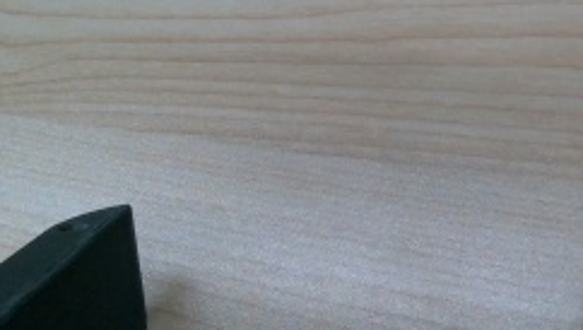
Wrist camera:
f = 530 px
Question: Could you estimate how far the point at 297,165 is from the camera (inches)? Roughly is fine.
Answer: The range from the camera to the point at 297,165 is 4 in.

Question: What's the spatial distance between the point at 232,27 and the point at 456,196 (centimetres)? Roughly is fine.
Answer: In the real scene, the point at 232,27 and the point at 456,196 are separated by 7 cm, point to point.

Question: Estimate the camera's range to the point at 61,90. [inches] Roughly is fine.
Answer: Looking through the camera, the point at 61,90 is about 5 in away.

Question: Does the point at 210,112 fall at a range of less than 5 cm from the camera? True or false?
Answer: false

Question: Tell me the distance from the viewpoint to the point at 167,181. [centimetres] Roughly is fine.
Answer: The point at 167,181 appears at a camera distance of 11 cm.

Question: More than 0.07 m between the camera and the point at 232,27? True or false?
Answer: true

